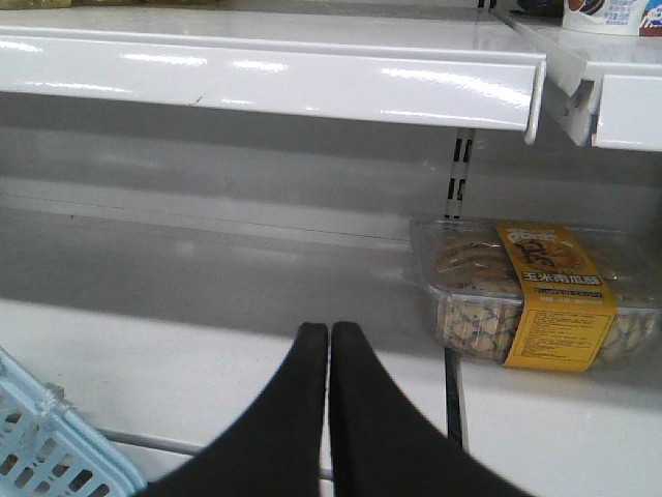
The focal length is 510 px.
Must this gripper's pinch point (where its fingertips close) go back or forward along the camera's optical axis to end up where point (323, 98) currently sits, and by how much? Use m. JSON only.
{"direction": "forward", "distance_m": 0.121}

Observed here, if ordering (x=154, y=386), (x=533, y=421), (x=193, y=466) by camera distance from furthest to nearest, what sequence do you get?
(x=154, y=386) > (x=533, y=421) > (x=193, y=466)

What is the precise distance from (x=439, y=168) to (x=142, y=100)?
42.5cm

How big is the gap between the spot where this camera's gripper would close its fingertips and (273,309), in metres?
0.445

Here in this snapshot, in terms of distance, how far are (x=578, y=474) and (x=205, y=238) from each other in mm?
505

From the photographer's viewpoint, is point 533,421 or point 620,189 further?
point 620,189

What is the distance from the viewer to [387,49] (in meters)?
0.241

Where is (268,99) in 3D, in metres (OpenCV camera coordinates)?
(-0.030, -0.062, 0.246)

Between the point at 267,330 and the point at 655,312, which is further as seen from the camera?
the point at 267,330

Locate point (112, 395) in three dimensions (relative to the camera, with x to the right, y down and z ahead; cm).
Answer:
(-18.7, 14.2, 44.2)

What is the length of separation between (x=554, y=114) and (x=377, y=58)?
94mm

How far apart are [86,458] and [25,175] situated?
536mm

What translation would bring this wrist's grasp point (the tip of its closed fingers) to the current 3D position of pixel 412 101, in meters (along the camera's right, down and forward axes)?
(0.038, -0.089, 0.115)

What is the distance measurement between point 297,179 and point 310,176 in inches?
0.74

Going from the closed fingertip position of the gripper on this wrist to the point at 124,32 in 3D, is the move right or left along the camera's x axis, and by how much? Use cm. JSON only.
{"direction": "left", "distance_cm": 10.4}

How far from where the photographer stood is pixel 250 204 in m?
0.690

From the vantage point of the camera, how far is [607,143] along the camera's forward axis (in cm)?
20.5

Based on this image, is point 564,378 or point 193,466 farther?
point 564,378

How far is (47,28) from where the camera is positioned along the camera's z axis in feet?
0.874

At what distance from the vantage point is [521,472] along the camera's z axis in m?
0.379

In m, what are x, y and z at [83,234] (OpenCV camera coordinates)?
(-0.337, 0.007, 0.704)

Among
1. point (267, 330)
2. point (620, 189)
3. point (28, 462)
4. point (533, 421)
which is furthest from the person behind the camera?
point (620, 189)

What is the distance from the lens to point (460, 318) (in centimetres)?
45.5

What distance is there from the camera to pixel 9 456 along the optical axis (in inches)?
14.92

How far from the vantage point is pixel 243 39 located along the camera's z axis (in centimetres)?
25.1

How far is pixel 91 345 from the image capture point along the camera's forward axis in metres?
0.500

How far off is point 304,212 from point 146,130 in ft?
0.764
